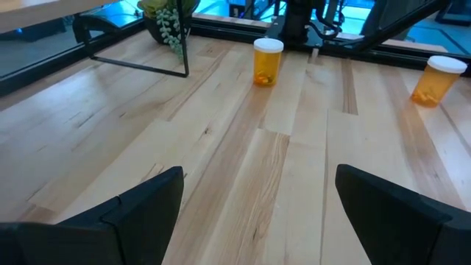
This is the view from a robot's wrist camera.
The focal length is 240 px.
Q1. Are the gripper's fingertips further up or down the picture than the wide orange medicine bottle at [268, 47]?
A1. down

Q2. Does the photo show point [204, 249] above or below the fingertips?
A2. below

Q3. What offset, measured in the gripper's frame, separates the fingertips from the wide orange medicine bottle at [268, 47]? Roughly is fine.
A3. right: 4 cm, up: 6 cm, forward: 28 cm

